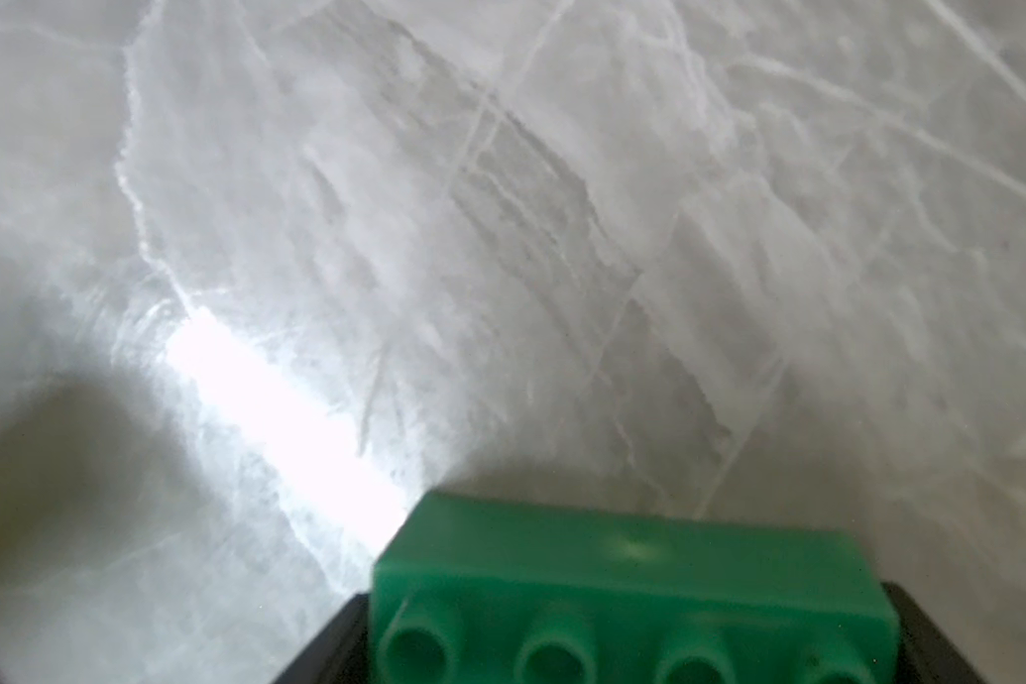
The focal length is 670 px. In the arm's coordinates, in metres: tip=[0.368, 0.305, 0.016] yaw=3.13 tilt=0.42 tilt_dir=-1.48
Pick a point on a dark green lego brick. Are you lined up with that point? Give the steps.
Dark green lego brick: pixel (628, 674)
Spot straight below the gripper: (613, 632)
Error right in the image: about 0.002 m
Error up in the image: about 0.005 m, ignoring height (the point only appears below the landing spot because of the viewpoint)
Image right, in the arm's axes = (cos(yaw), sin(yaw)) = (cos(3.13), sin(3.13)) = (-1.000, 0.012)
Image up, in the arm's axes = (-sin(yaw), cos(yaw)) = (-0.012, -1.000)
Move = error right * image right + error up * image up = 0.002 * (-1.000, 0.012) + 0.005 * (-0.012, -1.000) = (-0.002, -0.005) m
Target = tip + move = (0.368, 0.305) + (-0.002, -0.005) = (0.366, 0.300) m
Length of the move = sqrt((-0.002)^2 + (-0.005)^2) = 0.005 m
Lined up (within 0.02 m)? 0.005 < 0.02, so yes
